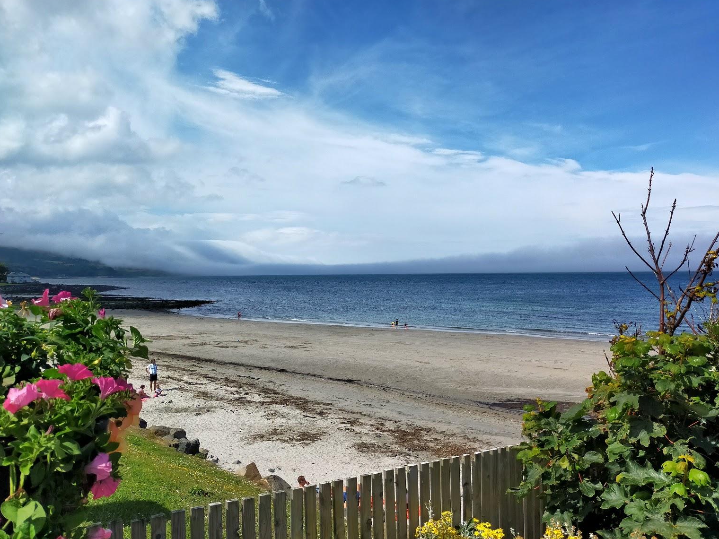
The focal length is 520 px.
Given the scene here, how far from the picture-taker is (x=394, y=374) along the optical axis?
2547 cm

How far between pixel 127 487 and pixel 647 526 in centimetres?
613

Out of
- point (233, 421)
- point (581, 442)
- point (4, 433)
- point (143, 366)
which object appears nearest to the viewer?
point (4, 433)

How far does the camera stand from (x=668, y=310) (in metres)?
3.97

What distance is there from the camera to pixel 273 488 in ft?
27.4

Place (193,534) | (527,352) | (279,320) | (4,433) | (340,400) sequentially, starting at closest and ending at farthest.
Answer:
(4,433) < (193,534) < (340,400) < (527,352) < (279,320)

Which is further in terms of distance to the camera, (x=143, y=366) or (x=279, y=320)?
(x=279, y=320)

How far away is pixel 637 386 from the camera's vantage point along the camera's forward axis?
3.99 m

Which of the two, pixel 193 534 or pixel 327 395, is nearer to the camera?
pixel 193 534

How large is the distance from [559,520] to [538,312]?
61190mm

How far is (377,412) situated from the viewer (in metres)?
17.7

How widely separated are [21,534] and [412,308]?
74861 mm

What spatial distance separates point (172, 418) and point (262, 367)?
37.9 feet

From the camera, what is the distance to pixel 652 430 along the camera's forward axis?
3.88 meters

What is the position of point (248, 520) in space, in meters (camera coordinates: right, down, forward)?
(-0.79, 1.79, 3.68)

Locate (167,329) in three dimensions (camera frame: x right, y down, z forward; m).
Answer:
(-16.83, 5.32, 45.40)

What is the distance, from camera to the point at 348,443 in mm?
13665

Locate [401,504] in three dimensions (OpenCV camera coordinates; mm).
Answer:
(361, 2026, 4453)

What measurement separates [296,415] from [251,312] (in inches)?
2224

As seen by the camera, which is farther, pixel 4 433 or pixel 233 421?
pixel 233 421

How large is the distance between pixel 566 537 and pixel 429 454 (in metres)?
9.14

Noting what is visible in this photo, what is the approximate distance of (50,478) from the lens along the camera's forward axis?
1670mm

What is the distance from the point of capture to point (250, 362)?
28.5 metres
